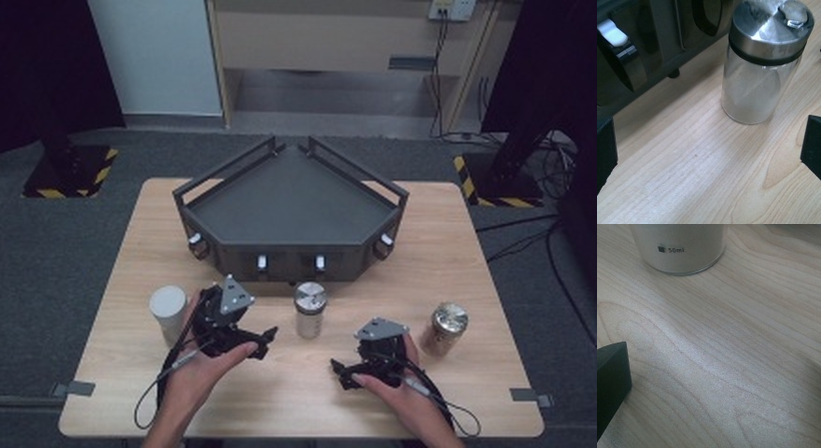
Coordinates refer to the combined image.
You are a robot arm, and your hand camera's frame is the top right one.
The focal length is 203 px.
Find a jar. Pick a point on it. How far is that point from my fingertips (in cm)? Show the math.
Where the fingertips would meet: at (703, 125), depth ≈ 11.4 cm
Jar: at (761, 70), depth ≈ 15.2 cm
Forward = object depth - fingertip depth = 15.2 - 11.4 = 3.8 cm
Right of the fingertips ≈ 4.7 cm
Down from the fingertips ≈ -3.9 cm
Distance = sqrt(forward^2 + right^2 + down^2) = sqrt(3.8^2 + 4.7^2 + (-3.9)^2) = 7.2 cm
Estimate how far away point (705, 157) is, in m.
0.20
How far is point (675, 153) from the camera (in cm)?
20.7
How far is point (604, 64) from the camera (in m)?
0.15
